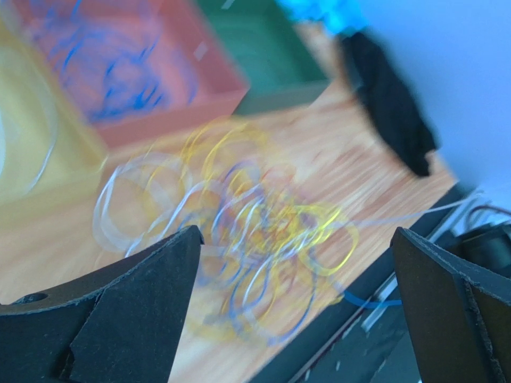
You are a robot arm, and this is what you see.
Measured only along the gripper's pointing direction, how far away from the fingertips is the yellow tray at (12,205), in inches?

approx. 3.4 inches

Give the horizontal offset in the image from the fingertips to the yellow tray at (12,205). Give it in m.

0.228 metres left

